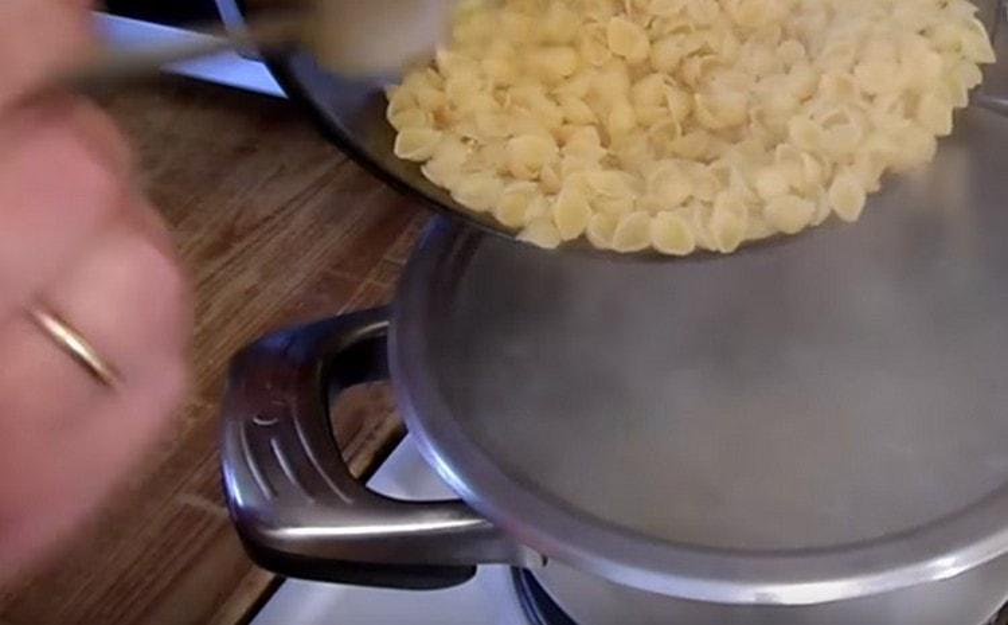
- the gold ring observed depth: 429 millimeters.
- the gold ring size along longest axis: 20 millimeters.
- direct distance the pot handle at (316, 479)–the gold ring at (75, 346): 184 millimeters.
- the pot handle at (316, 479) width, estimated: 72 millimeters.
